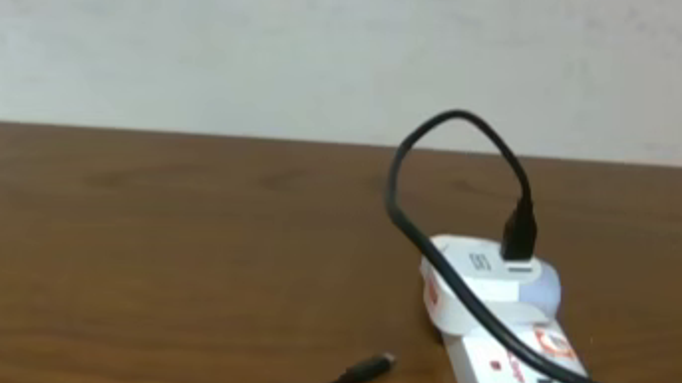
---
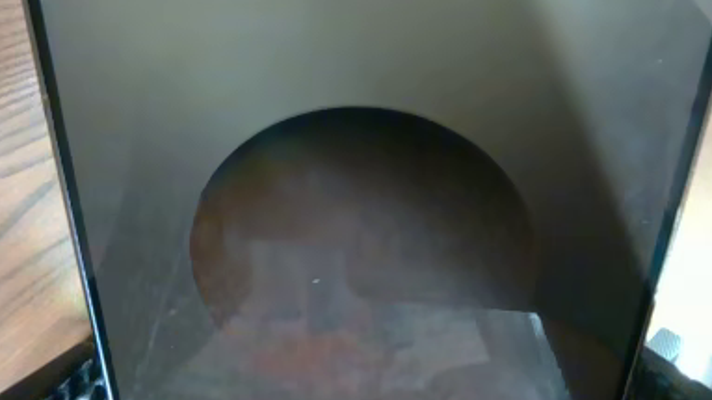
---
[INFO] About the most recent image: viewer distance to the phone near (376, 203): 3 in
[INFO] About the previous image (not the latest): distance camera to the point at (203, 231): 18 in
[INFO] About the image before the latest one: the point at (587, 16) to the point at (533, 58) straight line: 2 in
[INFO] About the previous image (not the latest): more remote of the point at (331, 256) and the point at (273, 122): The point at (273, 122)
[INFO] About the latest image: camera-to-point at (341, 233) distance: 3 in
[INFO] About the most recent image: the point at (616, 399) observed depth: 3 in
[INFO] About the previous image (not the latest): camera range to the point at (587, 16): 23 in
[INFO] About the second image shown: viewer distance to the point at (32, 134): 10 in
